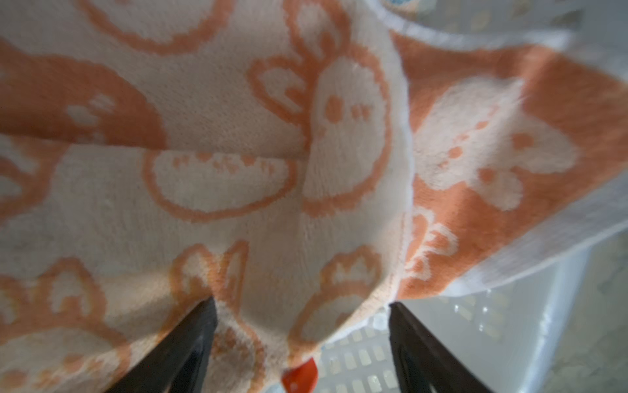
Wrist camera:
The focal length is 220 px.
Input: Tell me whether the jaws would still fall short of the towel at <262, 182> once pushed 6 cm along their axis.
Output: no
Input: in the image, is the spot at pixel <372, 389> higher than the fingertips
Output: no
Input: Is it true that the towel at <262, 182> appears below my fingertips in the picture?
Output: no
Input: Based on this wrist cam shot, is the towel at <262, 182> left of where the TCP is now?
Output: yes
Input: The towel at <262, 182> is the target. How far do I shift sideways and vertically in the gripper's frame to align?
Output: left by 1.6 cm, up by 4.9 cm
